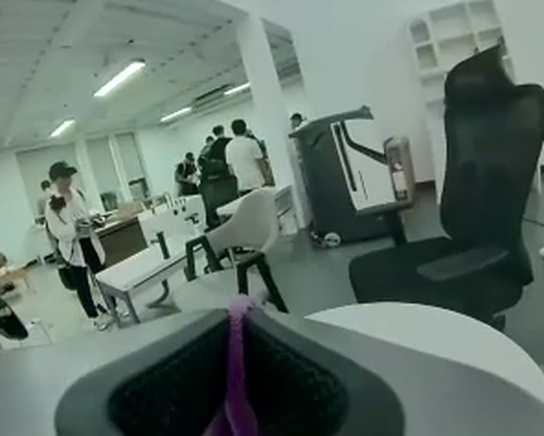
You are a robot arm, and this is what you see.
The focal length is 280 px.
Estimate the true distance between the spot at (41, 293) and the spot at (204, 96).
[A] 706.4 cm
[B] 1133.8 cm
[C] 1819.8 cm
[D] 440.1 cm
D
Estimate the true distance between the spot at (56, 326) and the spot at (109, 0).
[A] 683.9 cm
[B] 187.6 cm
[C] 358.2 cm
C
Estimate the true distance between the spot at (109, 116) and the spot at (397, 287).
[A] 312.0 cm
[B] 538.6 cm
B
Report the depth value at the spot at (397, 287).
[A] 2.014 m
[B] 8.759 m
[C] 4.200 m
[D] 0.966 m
D
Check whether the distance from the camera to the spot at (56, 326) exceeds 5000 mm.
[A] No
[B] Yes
A
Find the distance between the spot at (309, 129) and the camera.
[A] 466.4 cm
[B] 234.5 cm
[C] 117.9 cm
B
